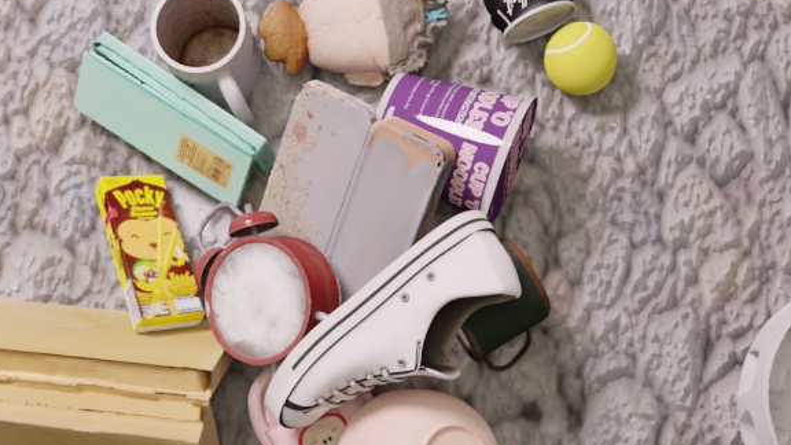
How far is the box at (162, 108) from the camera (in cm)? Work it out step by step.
Edges: (84, 51), (269, 170)
Actual size ≈ 20.0 cm
Apparent size = √((269 - 84)² + (170 - 51)²) = 220 px
Focal length ≈ 1260 px
Distance = focal length · actual size / apparent size = 1260 · 20.0 / 220 = 114.5 cm
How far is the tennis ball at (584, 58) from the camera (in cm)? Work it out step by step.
Edges: (580, 21), (580, 96)
Actual size ≈ 6.9 cm
Apparent size = 96 - 21 = 75 px
Distance = focal length · actual size / apparent size = 1260 · 6.9 / 75 = 115.9 cm
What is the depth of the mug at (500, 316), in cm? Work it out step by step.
Edges: (527, 255), (477, 363)
Actual size ≈ 10.5 cm
Apparent size = √((527 - 477)² + (363 - 255)²) = 119 px
Distance = focal length · actual size / apparent size = 1260 · 10.5 / 119 = 111.2 cm
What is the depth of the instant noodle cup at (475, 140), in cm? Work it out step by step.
Edges: (376, 113), (522, 159)
Actual size ≈ 13.5 cm
Apparent size = √((522 - 376)² + (159 - 113)²) = 153 px
Distance = focal length · actual size / apparent size = 1260 · 13.5 / 153 = 111.2 cm
